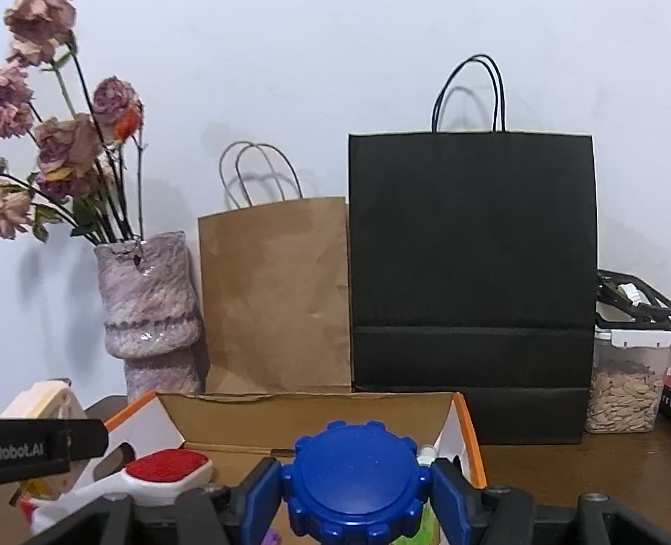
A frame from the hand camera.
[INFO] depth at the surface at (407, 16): 527 mm
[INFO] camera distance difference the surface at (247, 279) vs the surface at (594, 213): 155 mm
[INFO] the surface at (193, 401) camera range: 461 mm
